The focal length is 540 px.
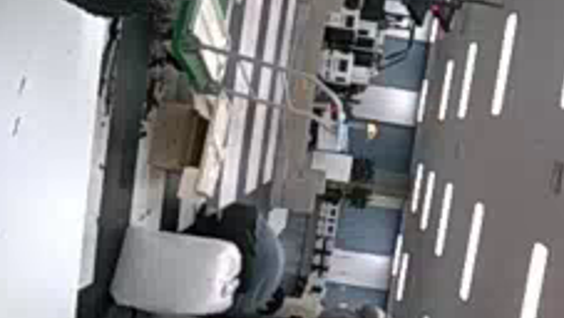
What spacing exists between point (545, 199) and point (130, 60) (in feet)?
11.711

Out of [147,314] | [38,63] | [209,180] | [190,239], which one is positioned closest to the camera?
[38,63]

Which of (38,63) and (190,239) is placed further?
(190,239)

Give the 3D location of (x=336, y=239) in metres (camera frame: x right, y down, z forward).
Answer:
(1.233, 1.791, 11.863)

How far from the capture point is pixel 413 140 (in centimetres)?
1151.2

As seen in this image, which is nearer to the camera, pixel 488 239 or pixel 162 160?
pixel 162 160

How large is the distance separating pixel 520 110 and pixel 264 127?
2.805 m

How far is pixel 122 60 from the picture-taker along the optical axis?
246.0cm

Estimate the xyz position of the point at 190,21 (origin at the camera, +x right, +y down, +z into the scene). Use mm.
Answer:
(-394, -613, 2521)

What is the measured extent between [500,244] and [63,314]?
549.3 centimetres

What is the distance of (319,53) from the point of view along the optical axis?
7220 millimetres

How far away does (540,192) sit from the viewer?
4.520 m

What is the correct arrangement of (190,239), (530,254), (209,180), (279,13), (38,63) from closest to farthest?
(38,63), (190,239), (209,180), (530,254), (279,13)

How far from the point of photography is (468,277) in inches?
256.41

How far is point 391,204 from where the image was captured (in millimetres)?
11603

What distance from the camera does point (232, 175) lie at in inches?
190.12

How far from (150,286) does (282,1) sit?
3862mm

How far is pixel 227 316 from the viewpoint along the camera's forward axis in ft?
9.805

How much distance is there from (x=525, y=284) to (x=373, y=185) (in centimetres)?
711.0

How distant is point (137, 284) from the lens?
8.481 feet

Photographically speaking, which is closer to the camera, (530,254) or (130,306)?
(130,306)

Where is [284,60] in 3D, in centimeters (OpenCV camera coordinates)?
(5.5, -112.9, 633.9)

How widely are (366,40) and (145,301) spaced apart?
8.389 metres
